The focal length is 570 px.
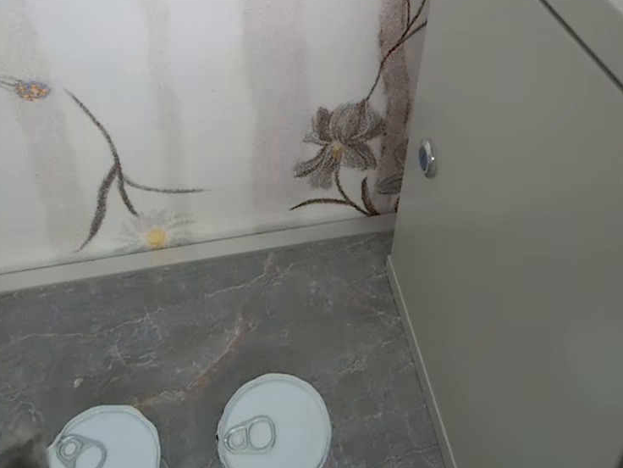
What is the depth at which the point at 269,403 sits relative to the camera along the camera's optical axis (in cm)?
40.9

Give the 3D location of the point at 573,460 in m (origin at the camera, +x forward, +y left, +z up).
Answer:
(0.265, -0.116, -0.091)

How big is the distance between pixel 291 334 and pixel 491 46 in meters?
0.307

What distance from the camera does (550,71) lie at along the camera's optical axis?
0.752ft

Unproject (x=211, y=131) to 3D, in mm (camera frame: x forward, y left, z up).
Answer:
(515, 90, 90)

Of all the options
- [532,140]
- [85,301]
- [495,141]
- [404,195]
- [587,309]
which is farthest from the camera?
[85,301]

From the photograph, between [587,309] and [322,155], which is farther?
[322,155]

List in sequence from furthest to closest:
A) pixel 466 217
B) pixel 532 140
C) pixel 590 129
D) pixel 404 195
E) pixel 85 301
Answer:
pixel 85 301 → pixel 404 195 → pixel 466 217 → pixel 532 140 → pixel 590 129

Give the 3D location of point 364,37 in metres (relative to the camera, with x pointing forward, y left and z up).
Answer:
(0.482, -0.048, 0.163)

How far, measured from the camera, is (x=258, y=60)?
0.474 m

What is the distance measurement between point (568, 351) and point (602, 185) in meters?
0.078

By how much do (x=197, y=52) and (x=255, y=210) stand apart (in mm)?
182

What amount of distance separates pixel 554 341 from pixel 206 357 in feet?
1.013

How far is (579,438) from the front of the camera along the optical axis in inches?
10.08

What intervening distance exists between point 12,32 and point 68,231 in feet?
0.657

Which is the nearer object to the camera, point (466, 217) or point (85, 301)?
point (466, 217)

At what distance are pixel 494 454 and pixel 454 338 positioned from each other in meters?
0.071

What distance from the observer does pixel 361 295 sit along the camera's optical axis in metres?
0.538

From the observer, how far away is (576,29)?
0.206 m

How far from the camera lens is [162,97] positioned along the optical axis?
48.0 centimetres

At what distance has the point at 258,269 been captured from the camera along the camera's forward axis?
554 mm

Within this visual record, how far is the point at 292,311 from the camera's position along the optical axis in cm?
52.7

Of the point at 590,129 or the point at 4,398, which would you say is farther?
the point at 4,398
